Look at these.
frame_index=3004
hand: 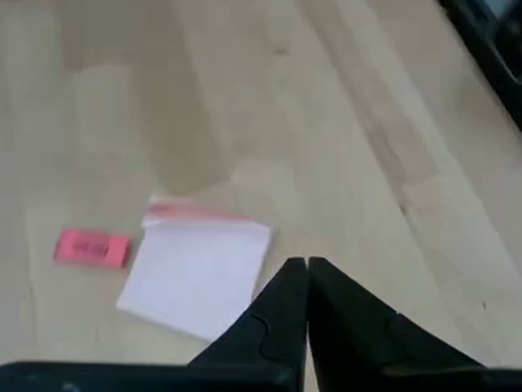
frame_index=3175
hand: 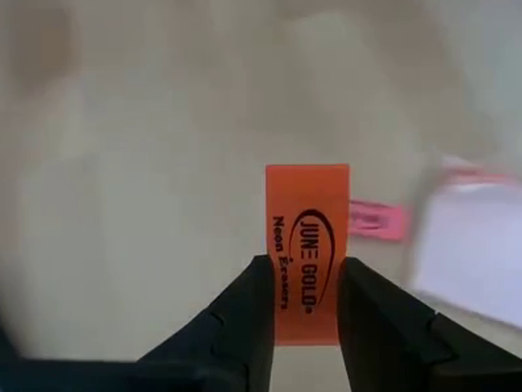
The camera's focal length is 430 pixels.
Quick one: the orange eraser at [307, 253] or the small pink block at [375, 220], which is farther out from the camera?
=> the small pink block
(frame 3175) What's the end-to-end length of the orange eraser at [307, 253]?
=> 4.6 cm
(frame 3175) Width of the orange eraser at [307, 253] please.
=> 1.8 cm
